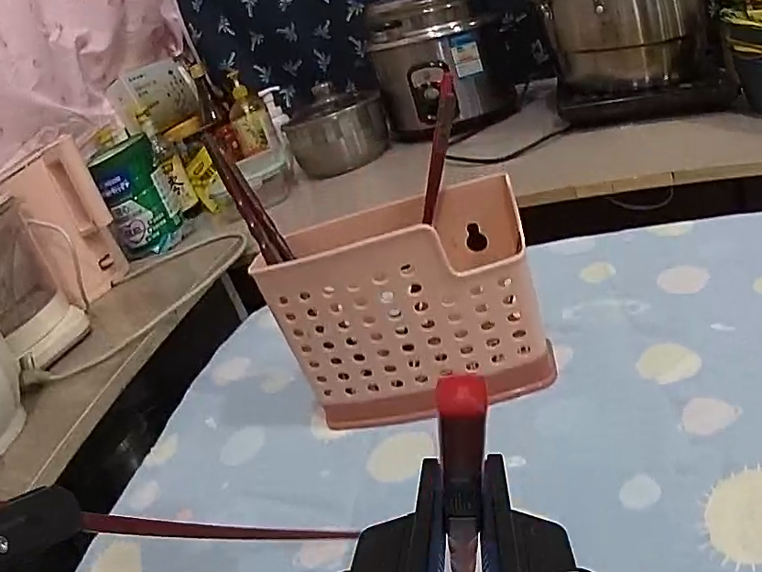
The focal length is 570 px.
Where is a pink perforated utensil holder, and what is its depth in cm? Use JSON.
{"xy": [382, 302], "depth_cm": 37.4}
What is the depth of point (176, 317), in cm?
59.8
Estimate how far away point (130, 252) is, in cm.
87.5
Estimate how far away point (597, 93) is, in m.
0.789
